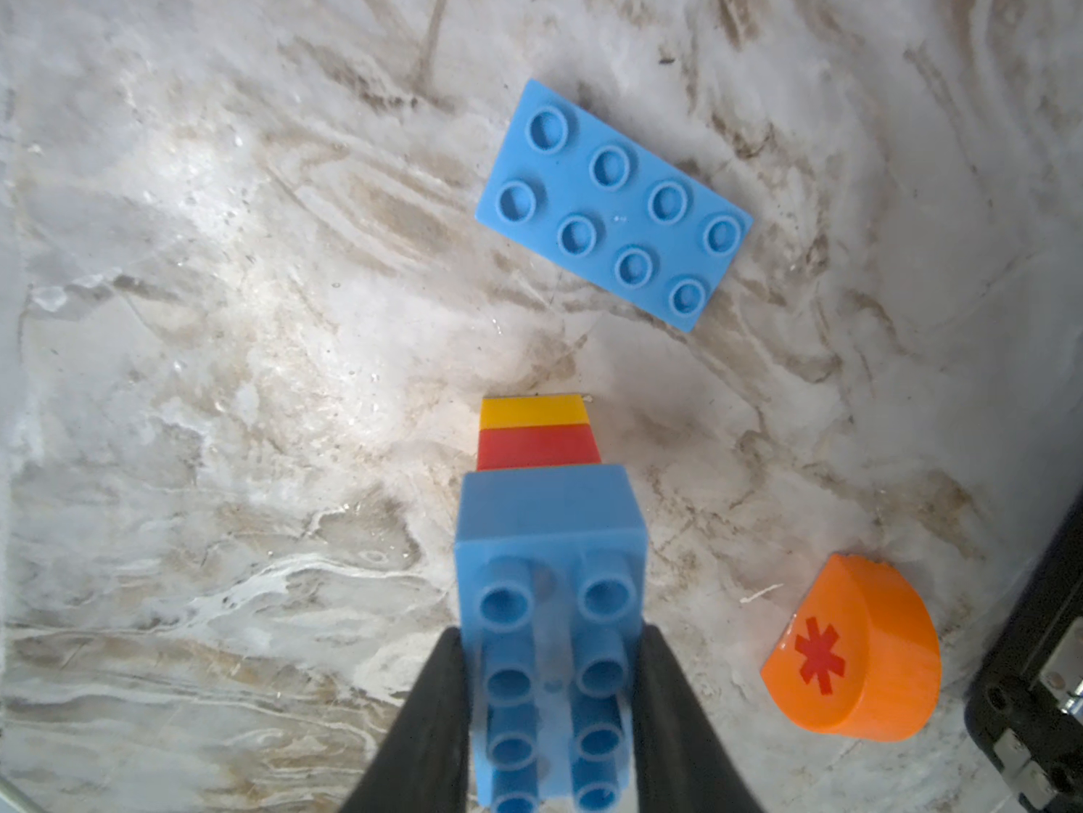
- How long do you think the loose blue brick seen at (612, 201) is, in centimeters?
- 6.3 centimeters.
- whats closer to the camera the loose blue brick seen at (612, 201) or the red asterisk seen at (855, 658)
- The loose blue brick.
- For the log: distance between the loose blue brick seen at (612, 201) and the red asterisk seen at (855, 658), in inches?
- 6.7 inches.
